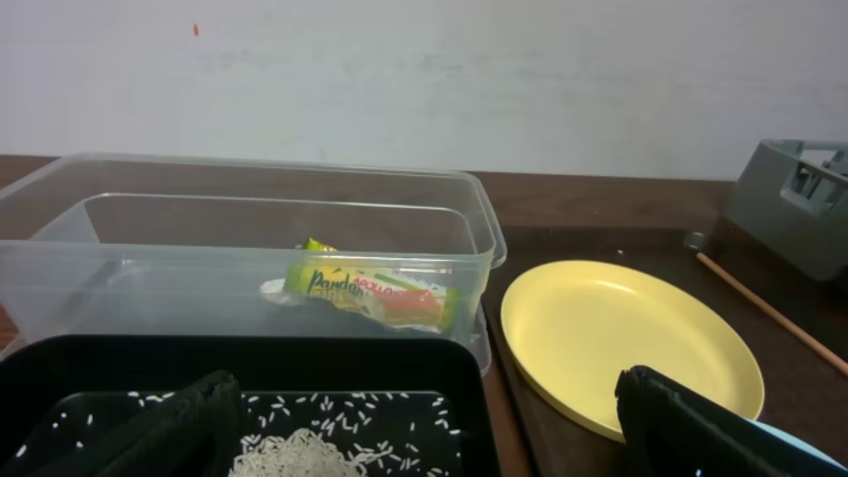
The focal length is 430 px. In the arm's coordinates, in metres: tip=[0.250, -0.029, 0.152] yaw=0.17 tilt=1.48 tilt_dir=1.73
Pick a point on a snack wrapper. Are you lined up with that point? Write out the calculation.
Snack wrapper: at (378, 294)
Spot straight below the gripper: below the image
Offset right in the image ~ -0.020 m
Offset up in the image ~ 0.144 m
Image right, in the arm's axes = (cos(yaw), sin(yaw)) = (cos(0.17), sin(0.17)) = (0.986, 0.169)
Image up, in the arm's axes = (-sin(yaw), cos(yaw)) = (-0.169, 0.986)
Move = offset right * image right + offset up * image up = -0.020 * (0.986, 0.169) + 0.144 * (-0.169, 0.986) = (-0.044, 0.139) m
Target = tip + move = (0.250, -0.029) + (-0.044, 0.139) = (0.206, 0.110) m
Distance to move = sqrt((-0.044)**2 + 0.139**2) = 0.146 m
Lined up (within 0.02 m)? 0.146 >= 0.02, so no
